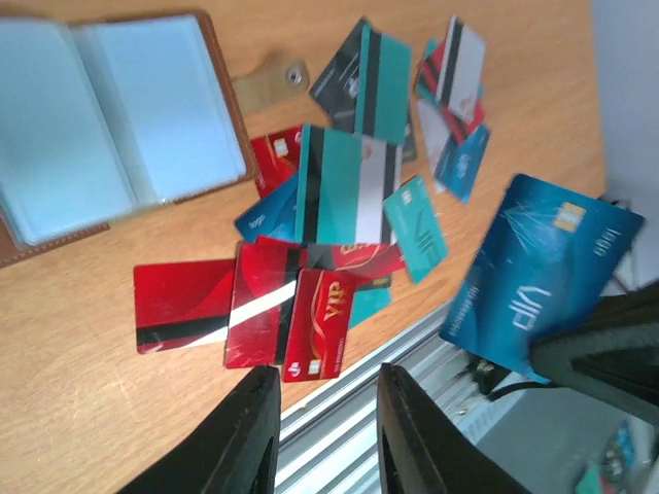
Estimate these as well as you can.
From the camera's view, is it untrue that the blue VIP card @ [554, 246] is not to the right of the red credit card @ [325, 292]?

yes

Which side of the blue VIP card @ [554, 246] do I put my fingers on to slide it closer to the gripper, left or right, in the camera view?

right

